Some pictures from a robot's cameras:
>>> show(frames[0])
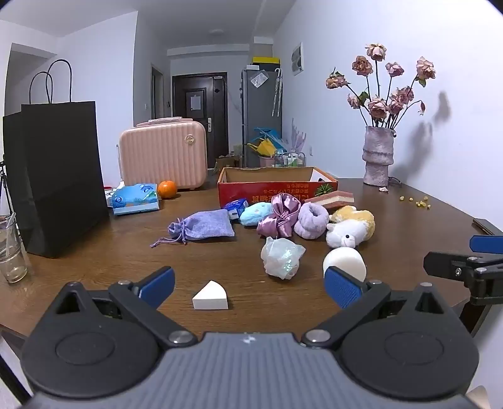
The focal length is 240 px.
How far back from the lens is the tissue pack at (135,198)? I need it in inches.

23.0 inches.

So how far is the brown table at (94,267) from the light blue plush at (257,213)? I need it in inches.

13.6 inches.

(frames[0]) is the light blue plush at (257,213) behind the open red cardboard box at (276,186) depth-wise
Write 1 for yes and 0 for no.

0

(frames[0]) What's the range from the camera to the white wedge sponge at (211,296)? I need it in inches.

10.9 inches.

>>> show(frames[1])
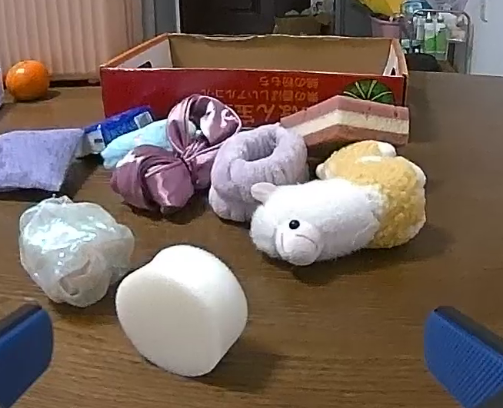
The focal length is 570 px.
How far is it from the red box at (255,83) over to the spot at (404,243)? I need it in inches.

9.9 inches.

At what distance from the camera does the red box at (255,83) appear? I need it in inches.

22.4 inches.

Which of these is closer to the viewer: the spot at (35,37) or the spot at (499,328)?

The spot at (499,328).

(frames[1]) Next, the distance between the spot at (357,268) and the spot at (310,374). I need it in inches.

4.2 inches.

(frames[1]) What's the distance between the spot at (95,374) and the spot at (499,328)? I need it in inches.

8.9 inches.

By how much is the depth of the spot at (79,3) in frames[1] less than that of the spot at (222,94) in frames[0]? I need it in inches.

149.0 inches.

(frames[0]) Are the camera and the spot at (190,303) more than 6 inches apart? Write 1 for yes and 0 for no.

1

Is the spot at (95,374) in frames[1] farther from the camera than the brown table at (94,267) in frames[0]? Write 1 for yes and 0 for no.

0

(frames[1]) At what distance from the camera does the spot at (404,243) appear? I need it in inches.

15.5 inches.

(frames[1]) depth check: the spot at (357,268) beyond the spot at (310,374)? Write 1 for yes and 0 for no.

1

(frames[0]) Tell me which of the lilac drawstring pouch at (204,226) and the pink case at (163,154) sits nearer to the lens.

The lilac drawstring pouch.

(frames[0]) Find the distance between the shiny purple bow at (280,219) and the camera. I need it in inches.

18.0 inches.

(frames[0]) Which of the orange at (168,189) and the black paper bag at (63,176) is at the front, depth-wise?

The black paper bag.

